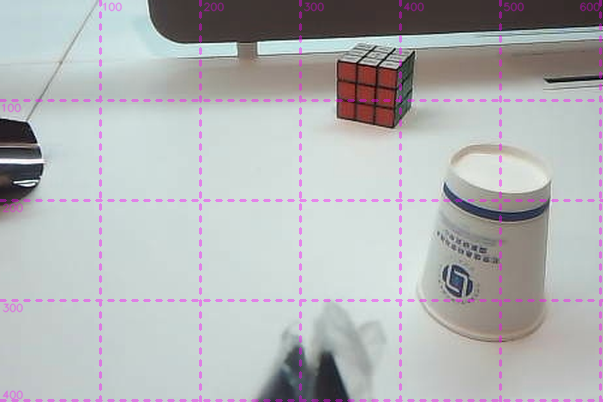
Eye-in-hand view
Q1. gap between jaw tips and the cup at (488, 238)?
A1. 20.9 cm

